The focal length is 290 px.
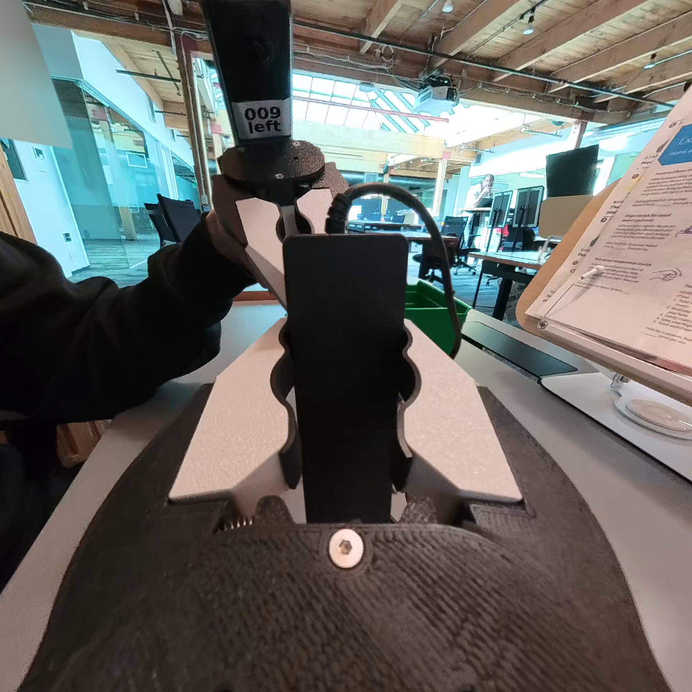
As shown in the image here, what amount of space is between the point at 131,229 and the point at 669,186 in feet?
20.957

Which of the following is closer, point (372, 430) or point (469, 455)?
point (469, 455)

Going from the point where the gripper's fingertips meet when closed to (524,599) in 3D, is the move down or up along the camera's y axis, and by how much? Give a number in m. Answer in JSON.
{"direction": "down", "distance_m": 0.053}

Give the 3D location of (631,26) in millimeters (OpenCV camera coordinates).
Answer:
(3881, -4352, 3950)

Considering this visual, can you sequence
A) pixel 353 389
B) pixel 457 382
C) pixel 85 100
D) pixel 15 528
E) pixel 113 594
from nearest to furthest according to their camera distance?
pixel 113 594 < pixel 457 382 < pixel 353 389 < pixel 15 528 < pixel 85 100

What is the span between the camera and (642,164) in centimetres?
36.8

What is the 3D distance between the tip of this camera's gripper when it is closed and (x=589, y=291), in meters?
0.373

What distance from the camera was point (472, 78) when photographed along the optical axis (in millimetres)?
4900

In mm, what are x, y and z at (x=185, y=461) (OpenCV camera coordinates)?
(-37, 27, 68)

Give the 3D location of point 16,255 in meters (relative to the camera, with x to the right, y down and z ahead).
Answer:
(-0.326, -0.089, 0.287)

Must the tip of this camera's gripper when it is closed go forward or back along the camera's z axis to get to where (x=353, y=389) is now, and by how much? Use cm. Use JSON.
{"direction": "back", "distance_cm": 2.9}

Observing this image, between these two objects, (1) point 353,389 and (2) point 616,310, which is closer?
(1) point 353,389

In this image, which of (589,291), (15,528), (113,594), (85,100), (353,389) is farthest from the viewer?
(85,100)

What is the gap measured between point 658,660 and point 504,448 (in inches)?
9.13

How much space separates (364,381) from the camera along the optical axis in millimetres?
123

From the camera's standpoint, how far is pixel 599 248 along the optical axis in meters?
0.373

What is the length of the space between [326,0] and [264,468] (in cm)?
576.5

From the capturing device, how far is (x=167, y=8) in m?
3.485

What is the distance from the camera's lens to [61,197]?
4007 mm

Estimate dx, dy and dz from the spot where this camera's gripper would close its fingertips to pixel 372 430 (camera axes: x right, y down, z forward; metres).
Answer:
(0.012, 0.052, -0.022)

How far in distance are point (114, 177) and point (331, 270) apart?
636.7 centimetres

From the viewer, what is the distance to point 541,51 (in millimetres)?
4206

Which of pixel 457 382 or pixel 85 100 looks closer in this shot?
pixel 457 382

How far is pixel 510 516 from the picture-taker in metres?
0.058

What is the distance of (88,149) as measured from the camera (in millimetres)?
4229

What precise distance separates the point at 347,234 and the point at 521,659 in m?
0.106

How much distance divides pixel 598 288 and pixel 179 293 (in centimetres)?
48.2
